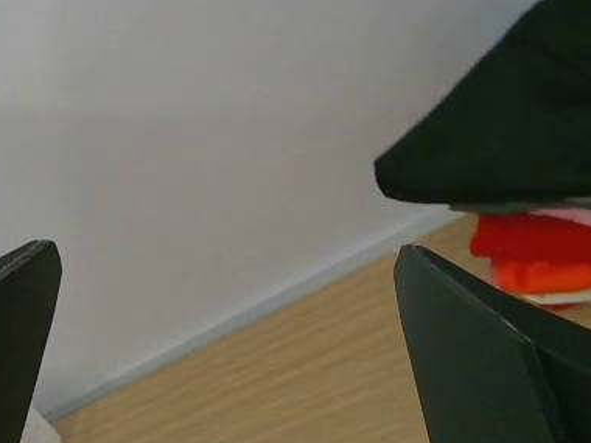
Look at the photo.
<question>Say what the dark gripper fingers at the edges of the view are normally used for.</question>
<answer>They are normally used to grasp and hold objects.</answer>
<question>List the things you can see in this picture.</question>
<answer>In view are two dark gripper fingers, a dark cloth-like item, a stack of red, orange, white and pink items, a wood-look surface and a pale wall.</answer>
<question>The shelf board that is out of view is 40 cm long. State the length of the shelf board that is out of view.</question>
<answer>40 cm</answer>
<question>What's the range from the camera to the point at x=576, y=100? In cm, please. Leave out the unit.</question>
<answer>43.8</answer>
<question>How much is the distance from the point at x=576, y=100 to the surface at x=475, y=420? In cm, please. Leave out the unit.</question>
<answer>38.8</answer>
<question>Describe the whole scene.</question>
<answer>The camera looks at a tilted view of a light wood-look surface that meets a plain pale wall. Dark gripper fingers show at the lower left and lower right. On the right, a dark, soft-looking item juts out above a stack of red, orange, white and pink material.</answer>
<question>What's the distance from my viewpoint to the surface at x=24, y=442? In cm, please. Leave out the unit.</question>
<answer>89.1</answer>
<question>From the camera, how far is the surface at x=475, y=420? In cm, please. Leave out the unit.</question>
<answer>10.8</answer>
